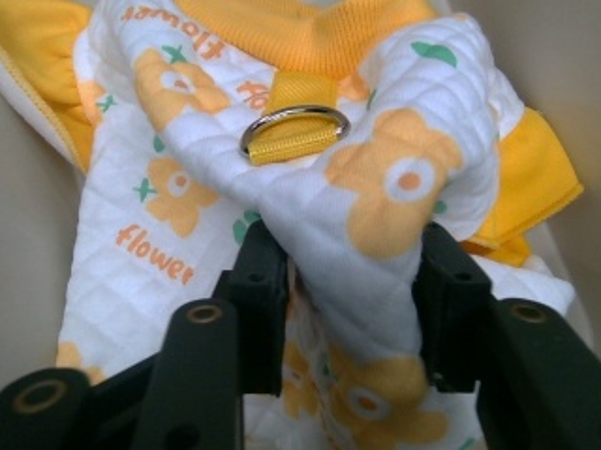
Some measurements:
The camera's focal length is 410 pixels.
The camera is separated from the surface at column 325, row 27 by 130 mm.
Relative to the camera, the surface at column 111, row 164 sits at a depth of 140 mm.
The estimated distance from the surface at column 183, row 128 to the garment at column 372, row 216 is 58 mm.
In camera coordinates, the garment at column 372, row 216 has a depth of 72 mm.
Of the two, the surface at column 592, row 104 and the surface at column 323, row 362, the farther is the surface at column 592, row 104.
